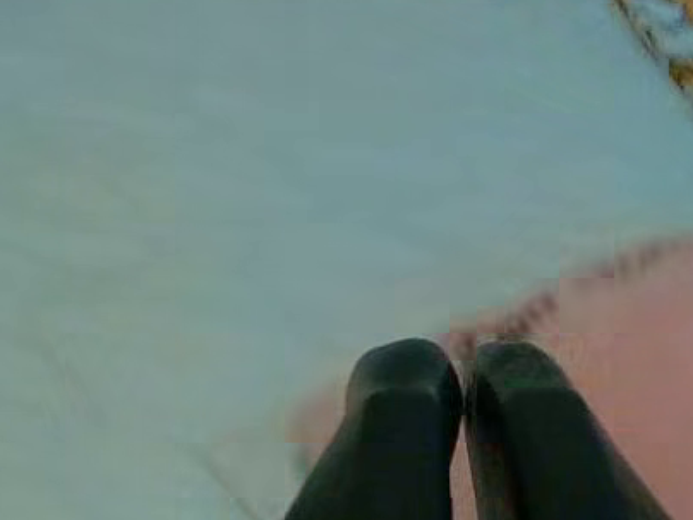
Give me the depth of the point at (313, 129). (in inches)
21.2 inches

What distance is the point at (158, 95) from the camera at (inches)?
21.7 inches

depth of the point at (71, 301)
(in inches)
15.0 inches

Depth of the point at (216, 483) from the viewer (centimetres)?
30.3 centimetres

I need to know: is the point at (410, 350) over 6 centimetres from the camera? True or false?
True

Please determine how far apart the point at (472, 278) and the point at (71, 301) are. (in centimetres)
22.8 centimetres

